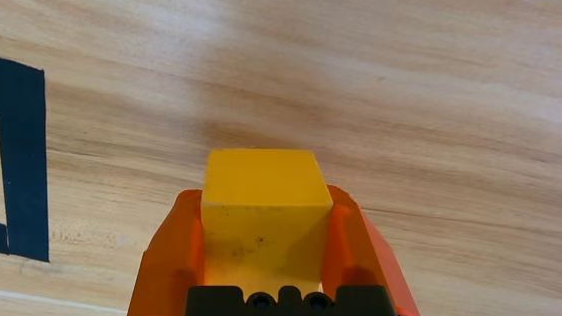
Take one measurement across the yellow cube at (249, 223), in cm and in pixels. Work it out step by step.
True size ≈ 3.9 cm
Edges: (202, 223), (327, 223)
Apparent size = 327 − 202 = 125 px
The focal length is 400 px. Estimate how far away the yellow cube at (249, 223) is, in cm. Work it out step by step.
Depth = focal length × true size ÷ apparent size = 400 × 3.9 ÷ 125 = 12.5 cm
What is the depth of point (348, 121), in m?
0.162
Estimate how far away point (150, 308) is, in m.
0.092
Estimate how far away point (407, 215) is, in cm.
18.7
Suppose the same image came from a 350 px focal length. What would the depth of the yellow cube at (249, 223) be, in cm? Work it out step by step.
Depth = focal length × true size ÷ apparent size = 350 × 3.9 ÷ 125 = 10.9 cm
